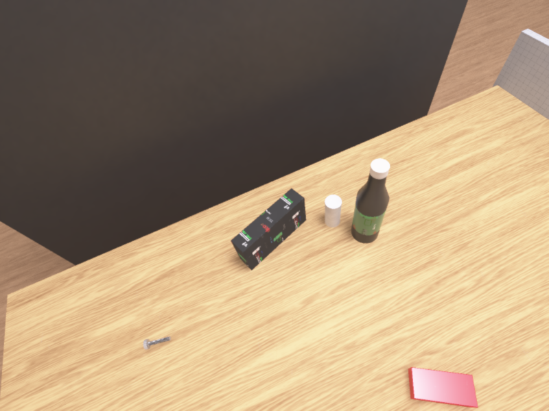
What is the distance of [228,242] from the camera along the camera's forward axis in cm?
73.9

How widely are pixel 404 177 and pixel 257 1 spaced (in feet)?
1.72

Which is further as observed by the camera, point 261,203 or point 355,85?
point 355,85

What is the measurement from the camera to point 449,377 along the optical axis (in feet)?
1.70

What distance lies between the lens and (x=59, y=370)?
62.9 centimetres

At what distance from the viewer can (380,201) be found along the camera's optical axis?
1.860ft

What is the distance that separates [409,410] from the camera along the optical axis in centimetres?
52.3

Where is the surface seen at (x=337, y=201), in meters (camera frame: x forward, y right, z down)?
(0.667, 0.133, -0.009)

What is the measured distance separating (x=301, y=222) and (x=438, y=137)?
44.3 centimetres

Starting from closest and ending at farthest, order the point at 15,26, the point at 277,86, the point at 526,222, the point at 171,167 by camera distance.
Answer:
the point at 15,26
the point at 526,222
the point at 277,86
the point at 171,167

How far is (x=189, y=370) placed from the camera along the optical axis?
1.966ft

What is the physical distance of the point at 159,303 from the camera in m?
0.68

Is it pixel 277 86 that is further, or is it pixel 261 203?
pixel 277 86

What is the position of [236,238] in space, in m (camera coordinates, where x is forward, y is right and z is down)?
(0.632, -0.077, 0.067)

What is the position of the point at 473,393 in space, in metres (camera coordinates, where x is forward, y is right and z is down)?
(0.503, 0.319, 0.302)

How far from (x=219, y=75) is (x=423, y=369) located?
0.75m

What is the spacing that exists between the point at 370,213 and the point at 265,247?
230mm

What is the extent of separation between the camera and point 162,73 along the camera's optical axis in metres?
0.71

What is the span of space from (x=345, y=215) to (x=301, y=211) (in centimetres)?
11.6

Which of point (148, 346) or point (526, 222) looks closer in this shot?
point (148, 346)

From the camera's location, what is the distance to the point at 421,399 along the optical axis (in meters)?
0.51

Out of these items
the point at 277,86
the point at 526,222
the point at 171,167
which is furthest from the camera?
the point at 171,167

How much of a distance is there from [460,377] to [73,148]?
932 mm
